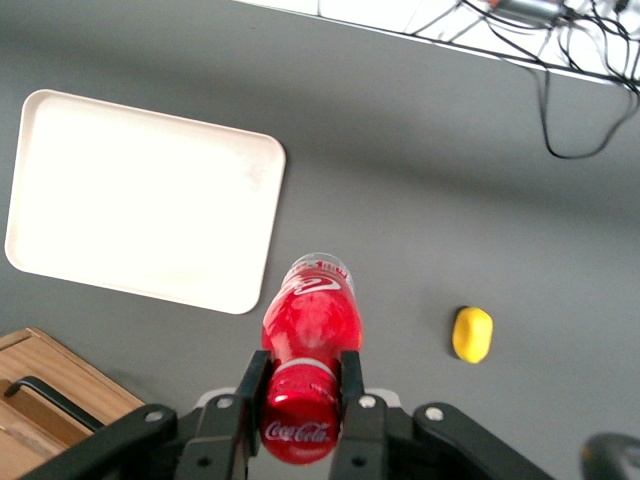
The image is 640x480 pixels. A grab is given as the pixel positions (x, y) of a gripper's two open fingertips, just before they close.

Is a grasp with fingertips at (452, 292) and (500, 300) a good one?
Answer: No

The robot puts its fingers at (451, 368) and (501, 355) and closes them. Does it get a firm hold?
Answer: No

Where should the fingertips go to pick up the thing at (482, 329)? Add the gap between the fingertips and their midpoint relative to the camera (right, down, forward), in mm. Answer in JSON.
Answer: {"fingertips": [[444, 339], [494, 325]], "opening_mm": 80, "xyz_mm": [219, 139, 581]}

